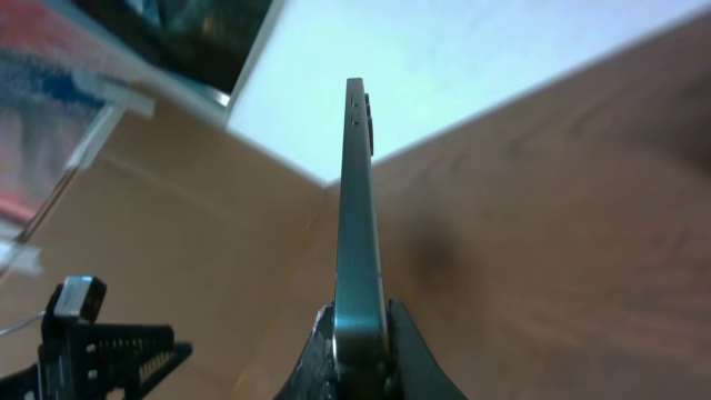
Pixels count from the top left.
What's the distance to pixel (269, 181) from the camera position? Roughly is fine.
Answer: 104 cm
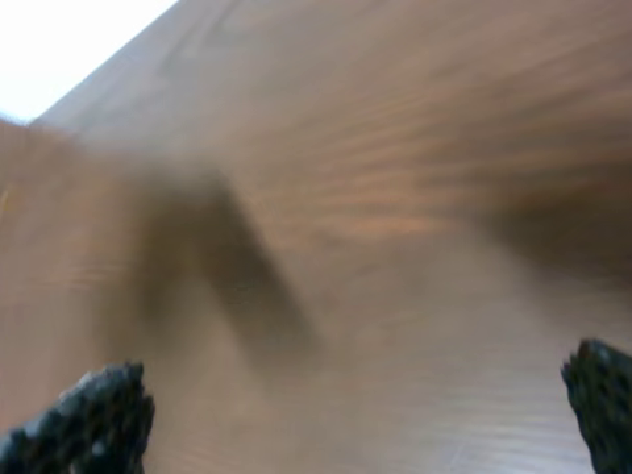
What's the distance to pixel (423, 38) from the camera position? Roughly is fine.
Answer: 25 cm
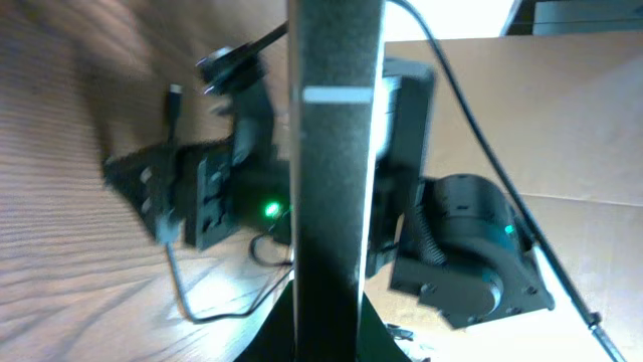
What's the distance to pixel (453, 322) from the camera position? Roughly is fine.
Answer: 20 cm
